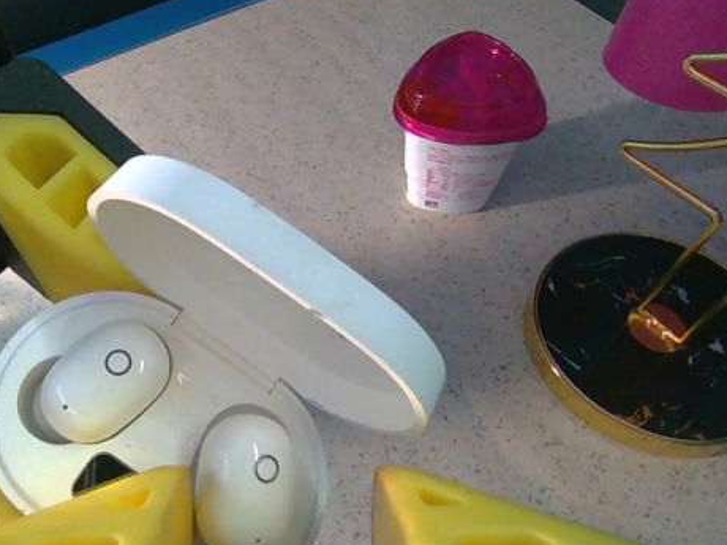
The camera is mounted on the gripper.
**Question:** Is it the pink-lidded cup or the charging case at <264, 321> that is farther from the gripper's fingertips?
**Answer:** the pink-lidded cup

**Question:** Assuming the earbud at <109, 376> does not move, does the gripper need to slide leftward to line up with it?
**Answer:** yep

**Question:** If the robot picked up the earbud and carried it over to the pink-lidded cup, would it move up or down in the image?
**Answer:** up

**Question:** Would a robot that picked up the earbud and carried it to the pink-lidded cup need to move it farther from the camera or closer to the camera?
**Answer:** farther

